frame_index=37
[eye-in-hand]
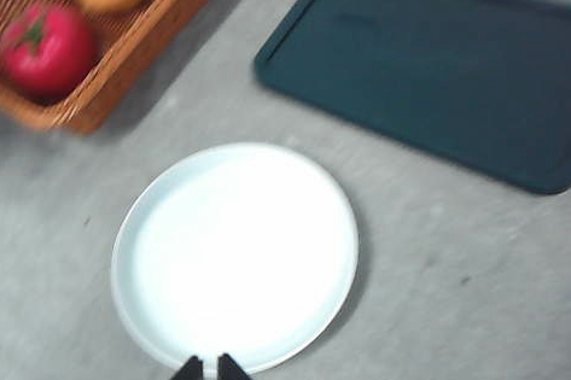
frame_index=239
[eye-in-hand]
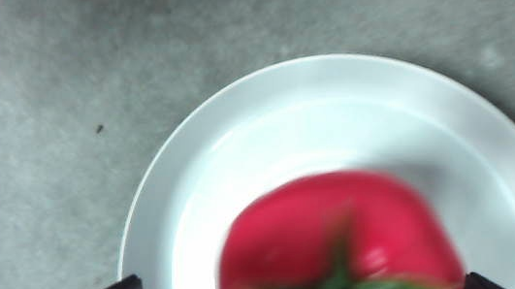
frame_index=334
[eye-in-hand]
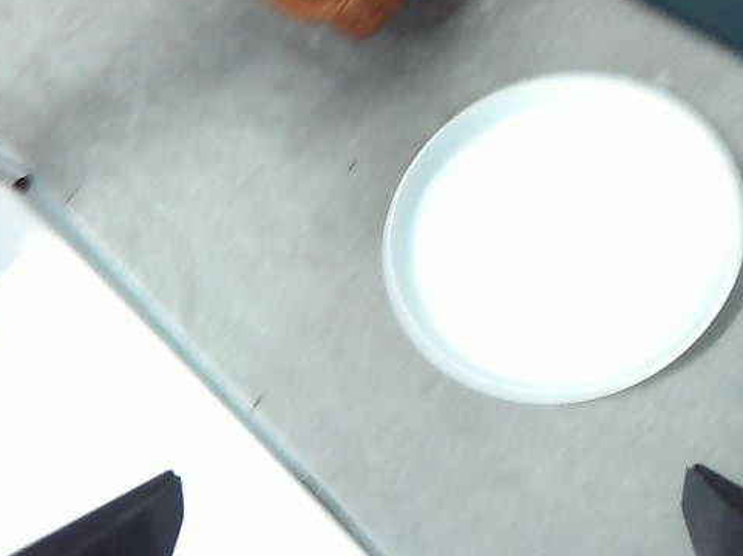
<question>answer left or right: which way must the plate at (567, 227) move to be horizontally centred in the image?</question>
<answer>Left.</answer>
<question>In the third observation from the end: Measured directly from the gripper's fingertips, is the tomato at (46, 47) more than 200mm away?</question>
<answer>Yes.</answer>
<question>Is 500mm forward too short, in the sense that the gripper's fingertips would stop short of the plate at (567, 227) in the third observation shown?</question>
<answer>No.</answer>
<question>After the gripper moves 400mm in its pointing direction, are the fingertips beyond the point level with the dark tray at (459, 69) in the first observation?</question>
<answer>Yes.</answer>
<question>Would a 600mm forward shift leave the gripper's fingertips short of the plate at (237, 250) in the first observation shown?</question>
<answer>No.</answer>
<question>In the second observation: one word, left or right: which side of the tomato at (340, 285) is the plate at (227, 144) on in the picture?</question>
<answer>Left.</answer>
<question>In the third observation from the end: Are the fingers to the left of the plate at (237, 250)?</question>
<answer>Yes.</answer>
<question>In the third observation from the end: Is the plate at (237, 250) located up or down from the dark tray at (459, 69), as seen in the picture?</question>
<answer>Down.</answer>
